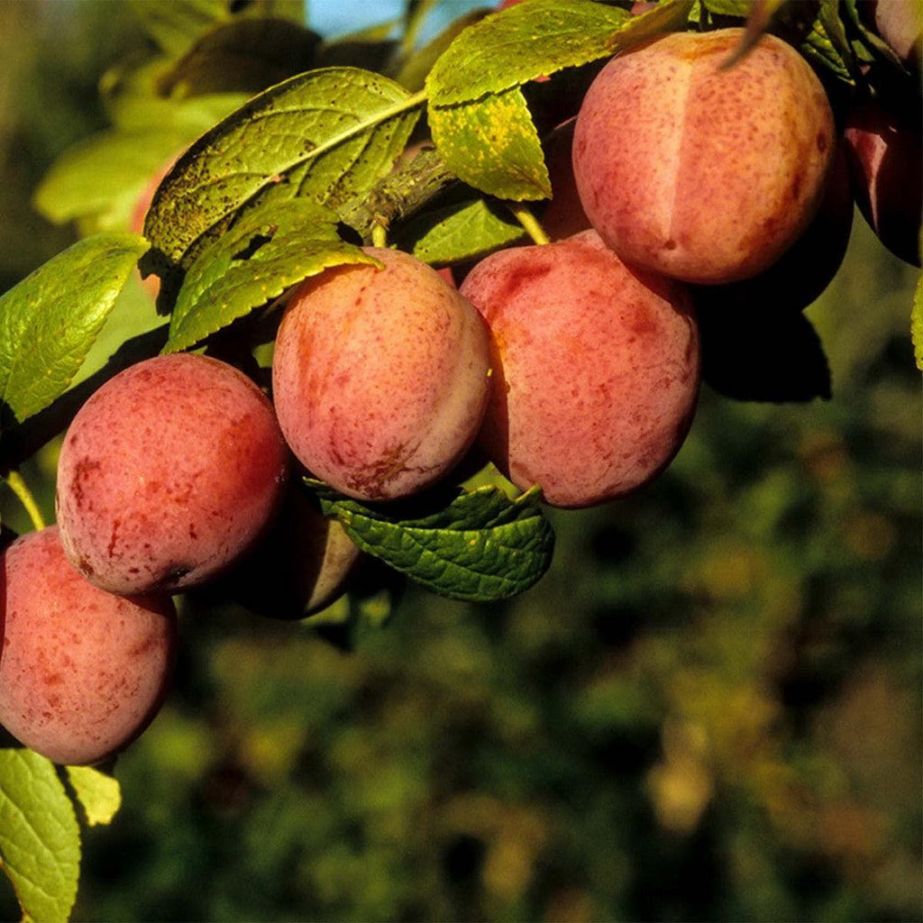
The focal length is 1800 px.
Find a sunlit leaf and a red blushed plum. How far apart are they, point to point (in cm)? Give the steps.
Sunlit leaf: pixel (283, 153), depth ≈ 31.8 cm
Red blushed plum: pixel (583, 370), depth ≈ 29.5 cm
Offset across the image ≈ 6.5 cm
Depth offset = 31.8 − 29.5 = 2.3 cm
Straight-line distance = √(offset across the image² + depth offset²) = √(6.5² + 2.3²) = 6.9 cm
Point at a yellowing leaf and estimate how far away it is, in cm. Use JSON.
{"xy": [95, 793], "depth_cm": 34.8}
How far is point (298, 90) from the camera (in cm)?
31.4
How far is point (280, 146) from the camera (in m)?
0.318
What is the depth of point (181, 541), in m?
0.290
